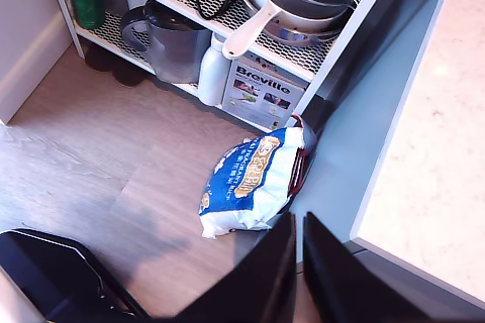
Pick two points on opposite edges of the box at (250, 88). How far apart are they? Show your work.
Real size ≈ 16.6 cm
Opposite edges: (228, 76), (292, 110)
Apparent size = sqrt((292 - 228)^2 + (110 - 76)^2) = 72 px
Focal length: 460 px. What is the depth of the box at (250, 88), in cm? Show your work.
Distance = focal length * real size / apparent size = 460 * 16.6 / 72 = 106.1 cm
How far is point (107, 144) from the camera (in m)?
1.22
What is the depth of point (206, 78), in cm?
108.5
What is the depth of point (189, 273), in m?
1.15
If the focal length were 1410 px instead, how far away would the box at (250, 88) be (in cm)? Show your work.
Distance = focal length * real size / apparent size = 1410 * 16.6 / 72 = 325.1 cm
